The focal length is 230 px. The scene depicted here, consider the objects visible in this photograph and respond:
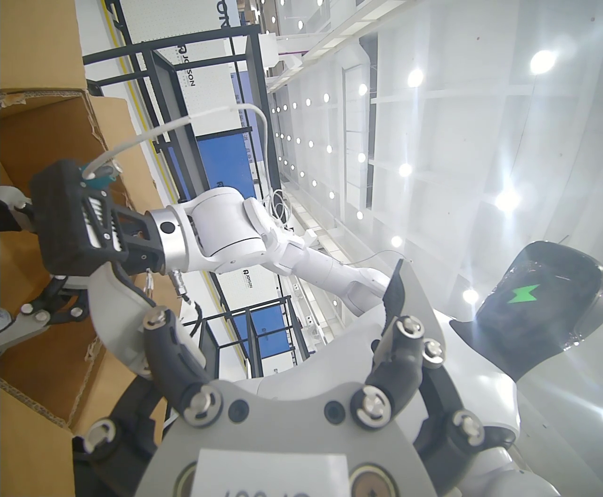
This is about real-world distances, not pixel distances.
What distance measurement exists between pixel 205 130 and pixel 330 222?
196.23 inches

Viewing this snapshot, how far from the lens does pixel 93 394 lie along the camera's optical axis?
0.612ft

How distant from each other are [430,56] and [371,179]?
260.9 centimetres

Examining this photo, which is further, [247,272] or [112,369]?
[247,272]

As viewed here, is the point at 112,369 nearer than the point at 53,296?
No

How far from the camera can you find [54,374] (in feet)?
0.627

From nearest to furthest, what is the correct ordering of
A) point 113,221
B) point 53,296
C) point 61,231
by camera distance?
point 61,231, point 113,221, point 53,296

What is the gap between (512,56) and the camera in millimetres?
2815

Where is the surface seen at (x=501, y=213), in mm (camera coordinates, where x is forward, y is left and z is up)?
(3582, -3580, 652)

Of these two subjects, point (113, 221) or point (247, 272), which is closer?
point (113, 221)

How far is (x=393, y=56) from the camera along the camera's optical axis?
425.4cm

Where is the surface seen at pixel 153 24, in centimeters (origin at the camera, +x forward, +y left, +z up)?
(197.1, 129.5, 220.5)

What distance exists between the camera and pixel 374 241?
5938 mm

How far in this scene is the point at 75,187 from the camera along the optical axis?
12.3cm

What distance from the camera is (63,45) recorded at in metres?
0.211

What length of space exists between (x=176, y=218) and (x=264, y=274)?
334.8 centimetres

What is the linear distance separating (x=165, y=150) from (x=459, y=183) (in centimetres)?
478.8

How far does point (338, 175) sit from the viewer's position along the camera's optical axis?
20.756ft

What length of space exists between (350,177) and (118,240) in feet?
21.382

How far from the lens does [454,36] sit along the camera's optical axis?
10.903 feet

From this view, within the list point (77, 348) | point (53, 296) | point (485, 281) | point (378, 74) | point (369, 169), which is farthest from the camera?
point (369, 169)

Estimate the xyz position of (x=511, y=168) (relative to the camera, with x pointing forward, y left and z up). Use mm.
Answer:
(3342, -3548, 1345)

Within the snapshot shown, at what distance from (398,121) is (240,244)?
223.27 inches
